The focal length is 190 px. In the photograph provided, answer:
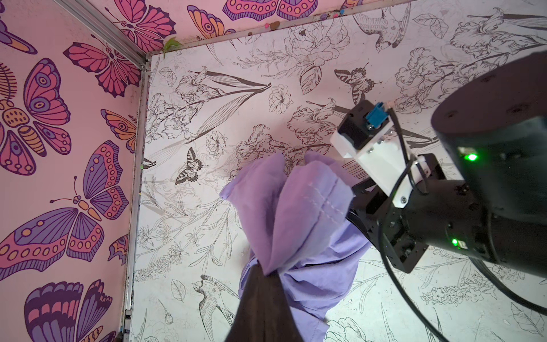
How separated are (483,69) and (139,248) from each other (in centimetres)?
79.1

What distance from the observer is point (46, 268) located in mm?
359

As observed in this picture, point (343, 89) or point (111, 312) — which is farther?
point (111, 312)

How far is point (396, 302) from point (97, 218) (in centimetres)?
63.9

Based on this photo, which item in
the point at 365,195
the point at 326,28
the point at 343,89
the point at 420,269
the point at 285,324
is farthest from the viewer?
the point at 326,28

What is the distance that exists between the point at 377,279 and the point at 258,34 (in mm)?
551

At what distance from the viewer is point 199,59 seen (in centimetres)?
49.6

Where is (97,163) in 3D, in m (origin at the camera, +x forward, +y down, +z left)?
(0.453, -0.009, 0.396)

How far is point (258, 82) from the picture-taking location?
452mm

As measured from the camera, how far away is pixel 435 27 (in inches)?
14.98

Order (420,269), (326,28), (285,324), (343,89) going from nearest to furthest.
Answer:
(285,324), (420,269), (343,89), (326,28)

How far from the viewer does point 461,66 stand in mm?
361

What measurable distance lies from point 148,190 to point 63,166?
15.8 centimetres

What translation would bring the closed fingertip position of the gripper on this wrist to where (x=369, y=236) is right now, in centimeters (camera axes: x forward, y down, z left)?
(10.9, 1.9, -11.2)

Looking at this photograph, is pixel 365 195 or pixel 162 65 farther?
pixel 162 65

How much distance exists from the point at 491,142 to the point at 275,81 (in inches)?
15.82

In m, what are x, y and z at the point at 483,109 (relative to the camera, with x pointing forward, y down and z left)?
(0.100, -0.028, -0.115)

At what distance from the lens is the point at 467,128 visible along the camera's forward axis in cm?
10.0

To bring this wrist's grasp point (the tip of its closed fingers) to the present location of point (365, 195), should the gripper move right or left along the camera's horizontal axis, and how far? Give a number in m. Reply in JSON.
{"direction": "right", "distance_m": 0.114}

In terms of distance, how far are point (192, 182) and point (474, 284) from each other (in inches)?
21.72

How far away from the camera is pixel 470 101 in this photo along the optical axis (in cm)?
11.0

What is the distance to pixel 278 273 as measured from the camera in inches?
3.46

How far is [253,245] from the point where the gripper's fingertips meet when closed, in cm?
1.6

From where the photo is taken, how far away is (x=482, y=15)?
36.4cm

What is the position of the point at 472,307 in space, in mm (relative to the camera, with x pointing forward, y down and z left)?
(309, 211, -335)

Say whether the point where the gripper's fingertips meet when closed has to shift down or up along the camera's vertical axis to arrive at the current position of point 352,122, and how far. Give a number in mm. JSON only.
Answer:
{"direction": "up", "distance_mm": 92}
